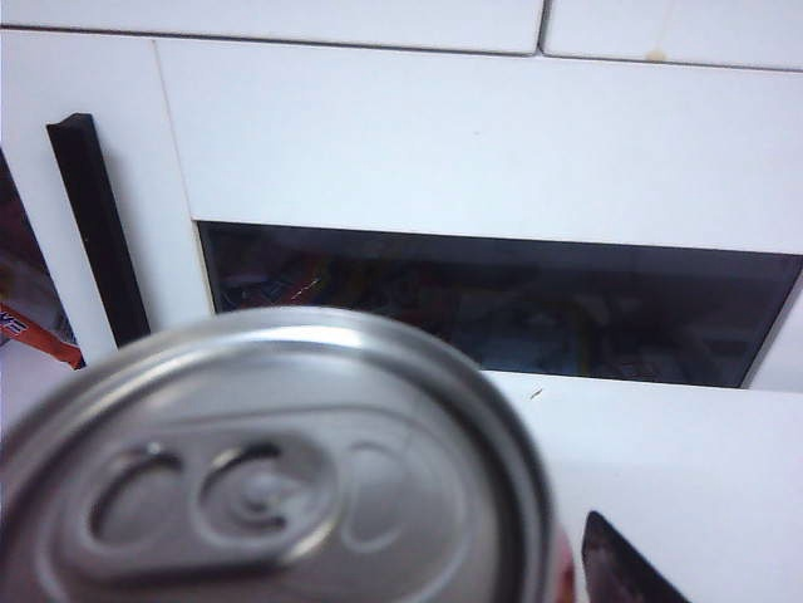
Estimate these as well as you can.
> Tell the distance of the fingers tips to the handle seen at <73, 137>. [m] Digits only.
0.175
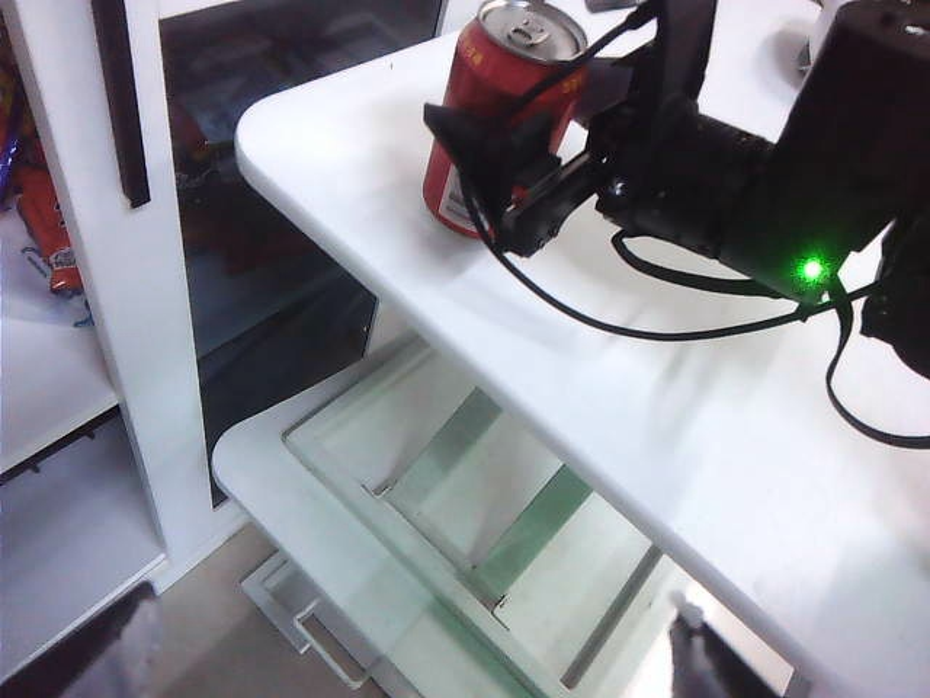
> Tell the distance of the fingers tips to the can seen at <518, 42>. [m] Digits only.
0.267
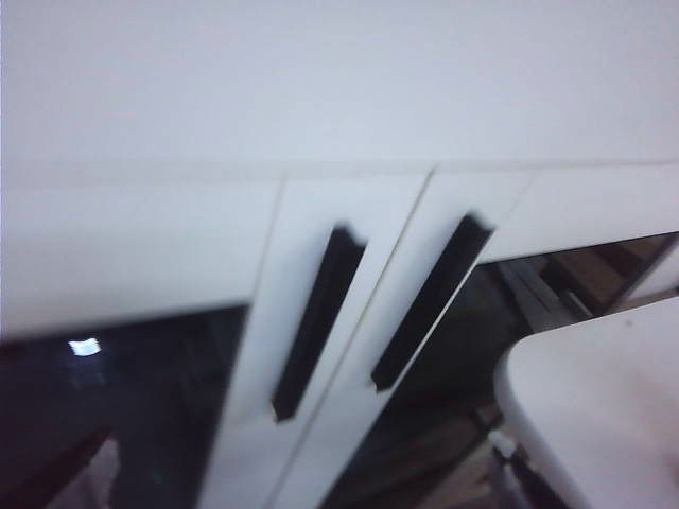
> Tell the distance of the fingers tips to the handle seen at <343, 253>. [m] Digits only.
0.108
